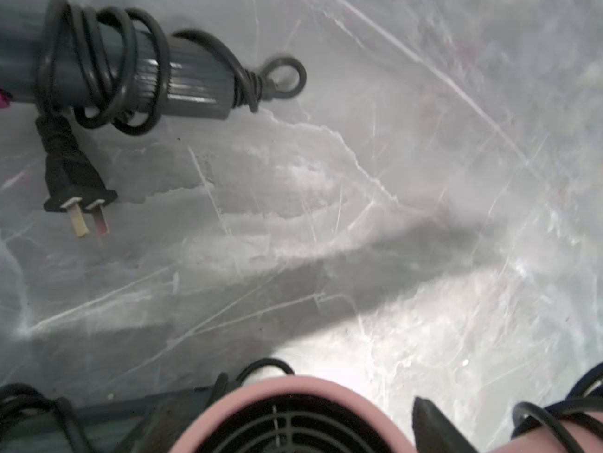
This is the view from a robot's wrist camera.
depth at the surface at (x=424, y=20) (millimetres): 263
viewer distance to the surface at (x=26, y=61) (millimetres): 120
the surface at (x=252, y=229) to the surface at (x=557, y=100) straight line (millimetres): 361
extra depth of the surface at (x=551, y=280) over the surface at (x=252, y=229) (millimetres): 121
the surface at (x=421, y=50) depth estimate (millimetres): 259
